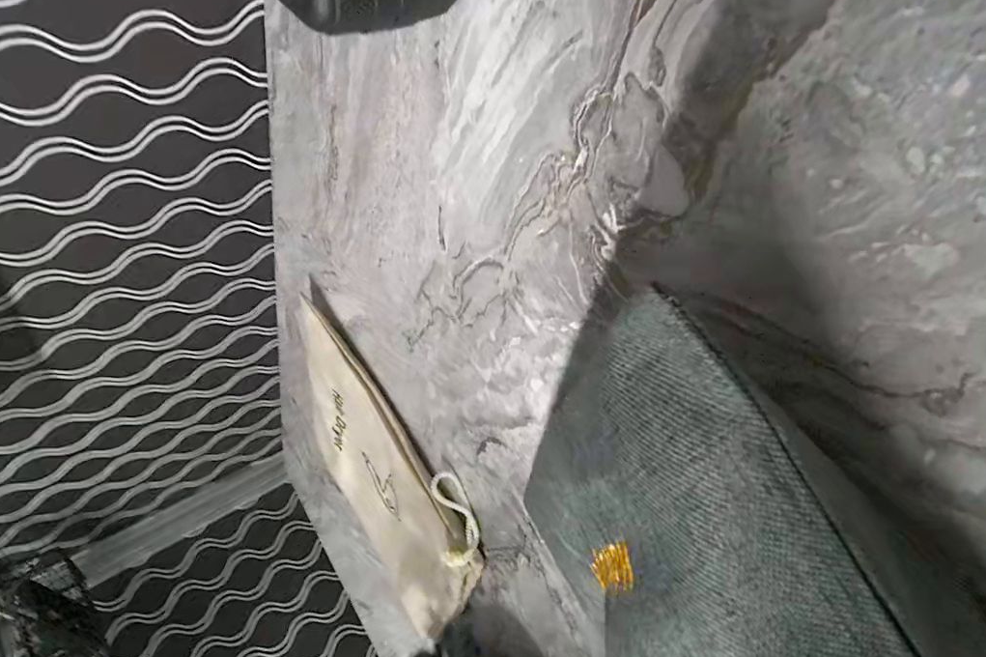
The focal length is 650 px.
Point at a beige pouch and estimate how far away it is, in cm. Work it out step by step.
Pixel: (392, 460)
Endpoints: (302, 321), (459, 609)
Apparent span = √((459 - 302)² + (609 - 321)²) = 328 px
Real span ≈ 24.7 cm
Depth = focal length × real span / apparent span = 650 × 24.7 / 328 = 48.9 cm
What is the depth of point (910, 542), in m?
0.17
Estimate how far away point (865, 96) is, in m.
0.15
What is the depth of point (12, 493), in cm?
73.3
